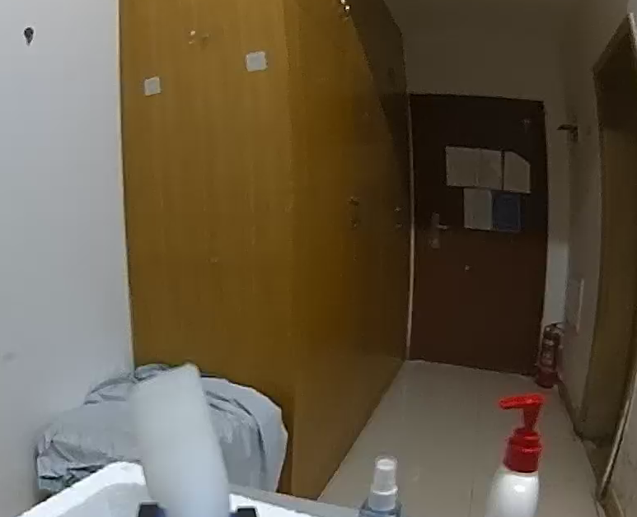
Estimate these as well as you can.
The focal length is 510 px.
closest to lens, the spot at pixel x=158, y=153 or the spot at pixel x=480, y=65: spot at pixel x=158, y=153
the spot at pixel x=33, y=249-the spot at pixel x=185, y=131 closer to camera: spot at pixel x=33, y=249
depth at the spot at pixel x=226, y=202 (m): 1.50
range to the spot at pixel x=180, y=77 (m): 1.51
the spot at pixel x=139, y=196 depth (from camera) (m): 1.59
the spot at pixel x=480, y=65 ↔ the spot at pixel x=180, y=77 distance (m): 2.87
